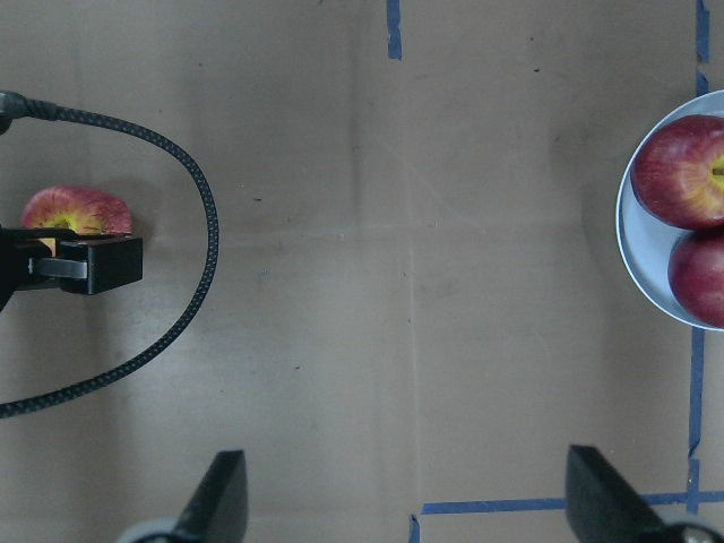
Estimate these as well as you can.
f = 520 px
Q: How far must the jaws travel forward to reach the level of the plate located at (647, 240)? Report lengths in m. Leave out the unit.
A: 0.250
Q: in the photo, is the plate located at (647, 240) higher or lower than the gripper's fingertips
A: higher
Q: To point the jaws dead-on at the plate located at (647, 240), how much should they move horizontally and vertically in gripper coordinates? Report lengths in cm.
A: 20.6 right and 5.9 up
